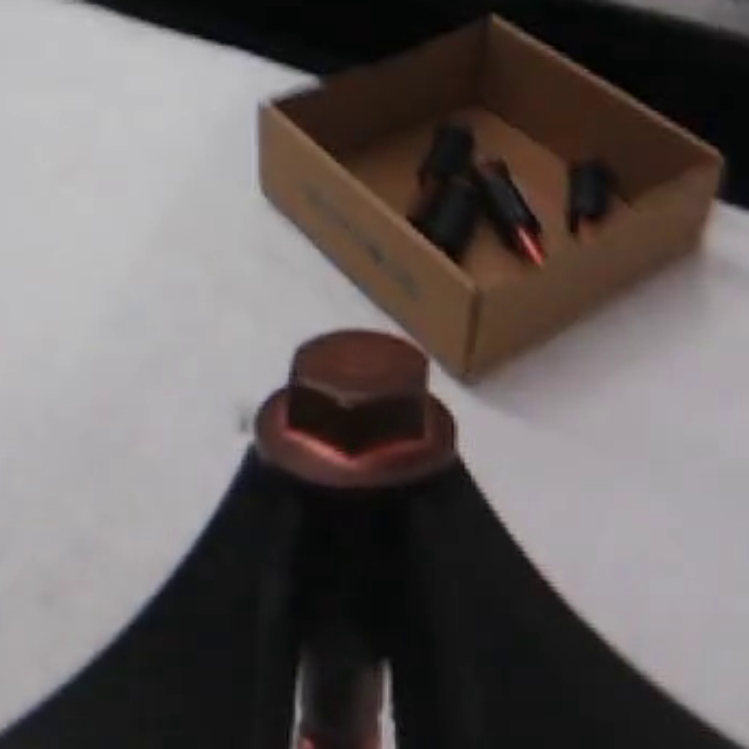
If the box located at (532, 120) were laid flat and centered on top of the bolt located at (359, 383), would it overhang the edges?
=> yes
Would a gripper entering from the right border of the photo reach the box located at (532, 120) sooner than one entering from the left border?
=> yes
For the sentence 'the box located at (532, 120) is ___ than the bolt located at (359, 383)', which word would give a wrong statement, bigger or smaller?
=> smaller
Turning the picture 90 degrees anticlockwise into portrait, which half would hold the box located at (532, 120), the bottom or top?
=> top
